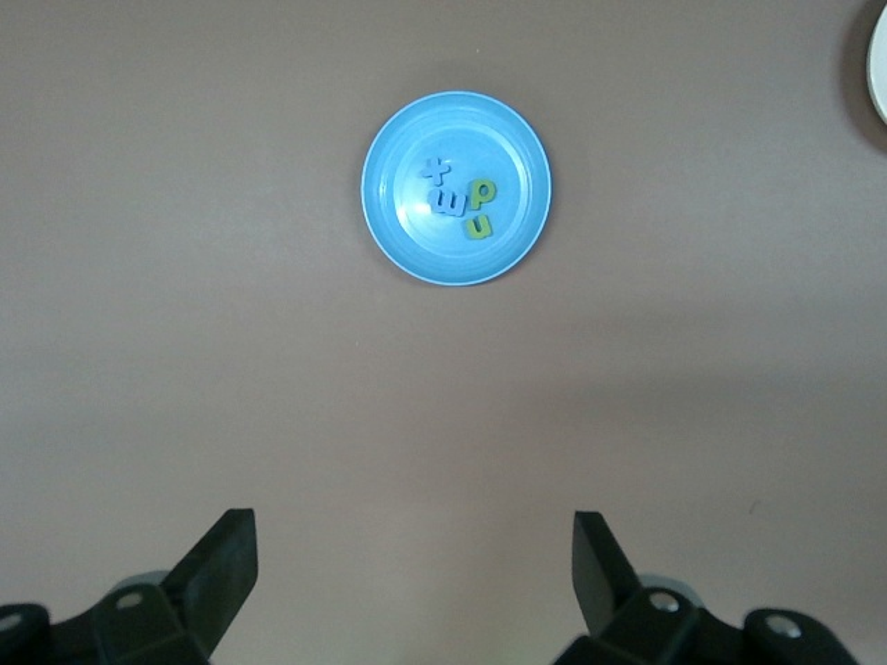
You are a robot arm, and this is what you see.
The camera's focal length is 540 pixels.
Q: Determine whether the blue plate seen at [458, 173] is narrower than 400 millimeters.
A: yep
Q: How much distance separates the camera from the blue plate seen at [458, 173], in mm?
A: 577 millimeters, roughly.
